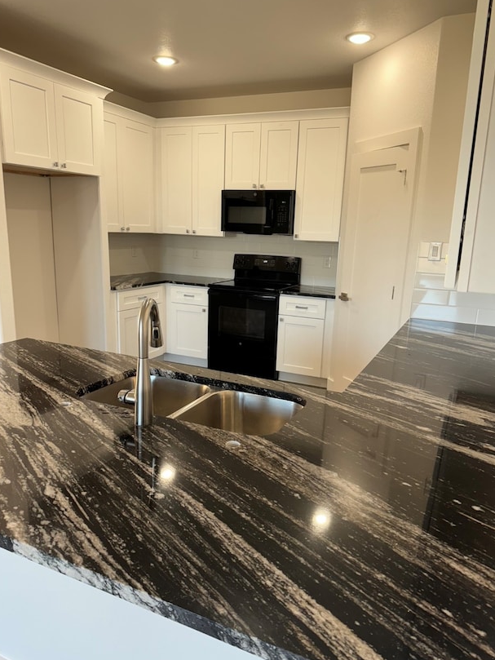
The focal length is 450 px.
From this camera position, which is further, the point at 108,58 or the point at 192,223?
the point at 192,223

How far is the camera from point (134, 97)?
4540 millimetres

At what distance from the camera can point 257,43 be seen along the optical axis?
3.08 metres

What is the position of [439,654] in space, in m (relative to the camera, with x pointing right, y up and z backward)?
(0.23, -0.39, -0.54)

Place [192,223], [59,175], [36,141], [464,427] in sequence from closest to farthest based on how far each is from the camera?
[464,427] < [36,141] < [59,175] < [192,223]

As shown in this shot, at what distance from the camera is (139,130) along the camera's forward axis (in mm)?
4192

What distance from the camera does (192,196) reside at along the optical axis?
173 inches

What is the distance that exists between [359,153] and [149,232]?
2167 mm

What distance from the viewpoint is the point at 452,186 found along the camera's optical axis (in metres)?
2.66

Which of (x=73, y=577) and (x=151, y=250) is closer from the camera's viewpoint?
(x=73, y=577)

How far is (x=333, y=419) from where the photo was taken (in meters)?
1.23

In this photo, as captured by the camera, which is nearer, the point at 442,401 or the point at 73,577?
the point at 73,577

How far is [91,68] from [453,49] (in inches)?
109

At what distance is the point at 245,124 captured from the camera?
406 cm

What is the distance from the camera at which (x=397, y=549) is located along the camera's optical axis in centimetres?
72

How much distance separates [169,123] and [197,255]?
4.26 ft

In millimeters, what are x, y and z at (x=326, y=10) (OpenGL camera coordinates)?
(446, 1804, -2578)

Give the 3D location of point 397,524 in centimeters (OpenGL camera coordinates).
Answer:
(26, -34, -78)

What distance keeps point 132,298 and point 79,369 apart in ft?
7.81

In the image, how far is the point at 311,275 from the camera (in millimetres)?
4361

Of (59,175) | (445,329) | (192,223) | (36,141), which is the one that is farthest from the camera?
(192,223)

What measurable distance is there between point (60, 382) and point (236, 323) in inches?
105

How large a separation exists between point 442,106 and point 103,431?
262 cm
